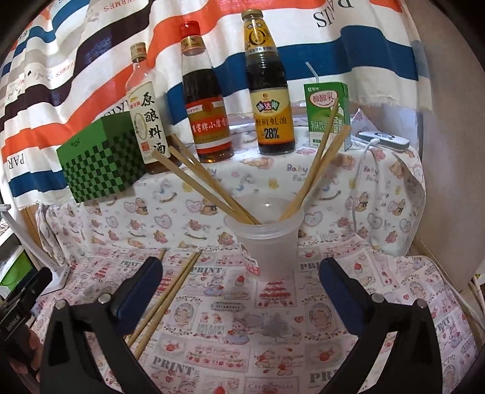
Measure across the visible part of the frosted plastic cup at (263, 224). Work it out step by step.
Actual span: about 12.4 cm
Edges: (257, 278), (267, 193)
Span in pixels = sqrt((267 - 257)^2 + (278 - 193)^2) = 86 px
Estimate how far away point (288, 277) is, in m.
0.243
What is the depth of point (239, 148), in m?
0.331
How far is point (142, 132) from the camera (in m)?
0.267
